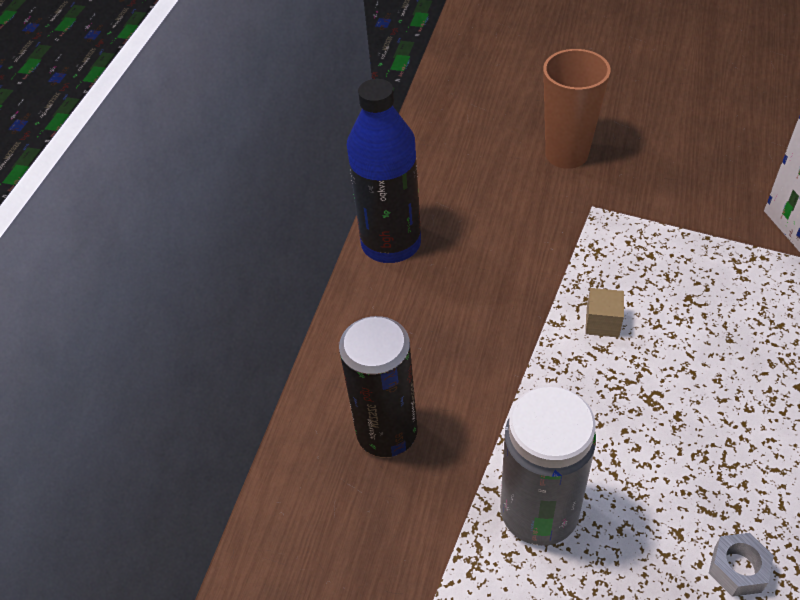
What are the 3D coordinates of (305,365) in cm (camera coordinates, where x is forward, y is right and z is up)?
(79.9, -8.7, -6.0)

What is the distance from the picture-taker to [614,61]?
3.458 ft

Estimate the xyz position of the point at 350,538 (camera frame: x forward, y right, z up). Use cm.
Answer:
(69.0, -3.9, -19.0)

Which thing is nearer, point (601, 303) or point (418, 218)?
point (601, 303)

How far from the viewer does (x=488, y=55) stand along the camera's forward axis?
107.7 cm

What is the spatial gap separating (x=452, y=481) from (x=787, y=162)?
44.3 centimetres

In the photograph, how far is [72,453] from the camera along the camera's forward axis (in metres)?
0.848

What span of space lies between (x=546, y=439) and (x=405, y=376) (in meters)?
0.128

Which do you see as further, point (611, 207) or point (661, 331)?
point (611, 207)

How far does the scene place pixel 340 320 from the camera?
0.829 metres

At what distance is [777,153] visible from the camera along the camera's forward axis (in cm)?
93.6

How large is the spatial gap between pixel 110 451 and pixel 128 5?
6.458 ft

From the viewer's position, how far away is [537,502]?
61.3cm

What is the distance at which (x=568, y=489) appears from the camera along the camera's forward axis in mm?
599

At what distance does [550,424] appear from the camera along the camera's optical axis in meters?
0.582

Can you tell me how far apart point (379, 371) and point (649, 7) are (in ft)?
2.406

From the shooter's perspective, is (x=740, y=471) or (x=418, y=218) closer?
(x=740, y=471)
